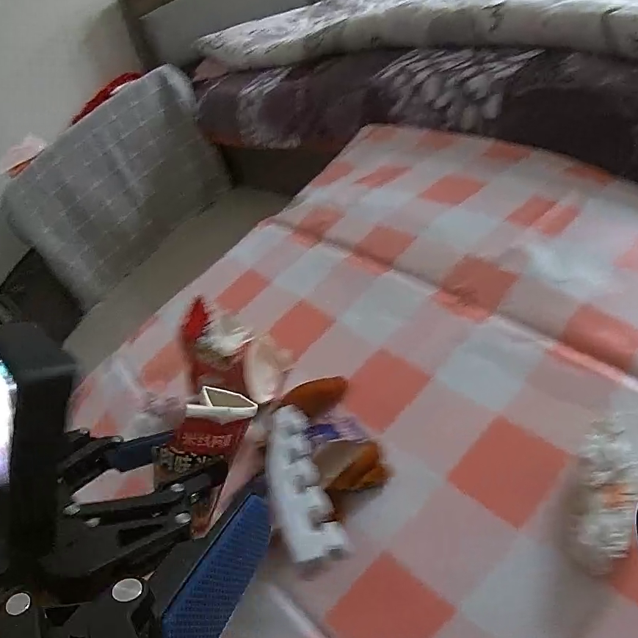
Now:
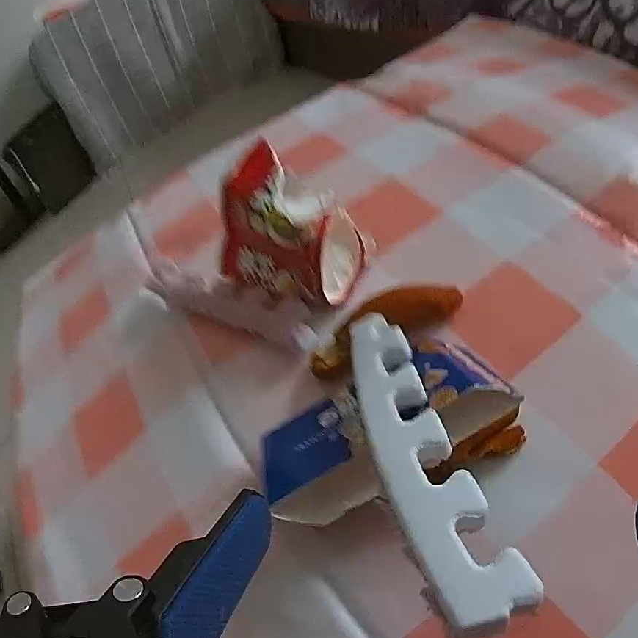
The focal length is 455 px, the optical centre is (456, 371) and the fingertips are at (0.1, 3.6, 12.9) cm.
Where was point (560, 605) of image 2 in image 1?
[426, 582]
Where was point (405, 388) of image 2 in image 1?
[288, 449]
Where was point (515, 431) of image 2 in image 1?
[383, 466]
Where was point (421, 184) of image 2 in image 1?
[321, 300]
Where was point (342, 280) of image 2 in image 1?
[270, 386]
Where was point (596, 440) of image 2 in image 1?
[443, 462]
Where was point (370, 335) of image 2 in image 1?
[280, 419]
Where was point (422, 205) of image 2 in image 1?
[321, 317]
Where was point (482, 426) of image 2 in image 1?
[346, 465]
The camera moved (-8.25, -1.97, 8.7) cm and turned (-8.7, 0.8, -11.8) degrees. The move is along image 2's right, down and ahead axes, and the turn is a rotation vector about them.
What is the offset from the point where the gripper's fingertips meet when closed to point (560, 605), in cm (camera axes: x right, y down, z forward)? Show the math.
Same point in image 1: (426, 582)
Lens distortion: too large to triangulate
Estimated depth ≈ 16.2 cm
Right of the camera ≈ 4.2 cm
Down from the camera ≈ 9.4 cm
Offset = (right, down, depth) - fingertips = (4.2, 9.4, 16.2) - (0.1, 3.6, 12.9) = (4.1, 5.8, 3.3) cm
Between the fingers? no
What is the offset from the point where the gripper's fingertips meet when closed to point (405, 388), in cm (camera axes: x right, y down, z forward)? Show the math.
Same point in image 1: (288, 449)
Lens distortion: too large to triangulate
Estimated depth ≈ 15.6 cm
Right of the camera = (x - centre x) × depth / focal length = (405 - 456) × 15.6 / 455 = -1.7 cm
Down from the camera = (y - centre y) × depth / focal length = (388 - 371) × 15.6 / 455 = 0.6 cm
Offset = (right, down, depth) - fingertips = (-1.7, 0.6, 15.6) - (0.1, 3.6, 12.9) = (-1.8, -3.0, 2.7) cm
Between the fingers? no
